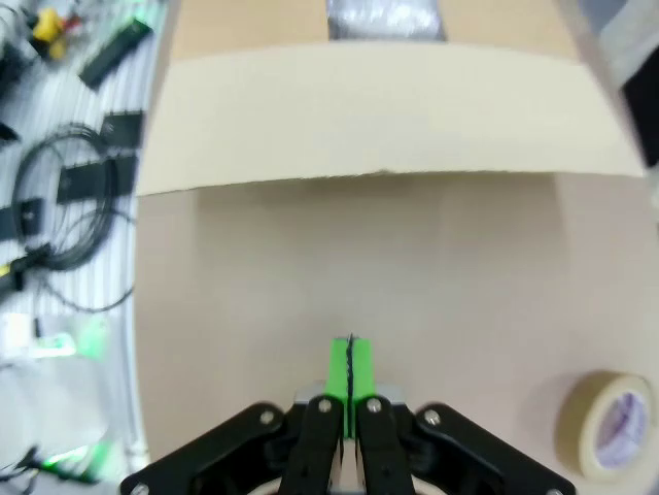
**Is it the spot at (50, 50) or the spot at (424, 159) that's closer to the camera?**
spot at (424, 159)

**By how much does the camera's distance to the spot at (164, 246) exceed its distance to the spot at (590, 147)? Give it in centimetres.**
12

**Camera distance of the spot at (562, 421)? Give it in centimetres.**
29

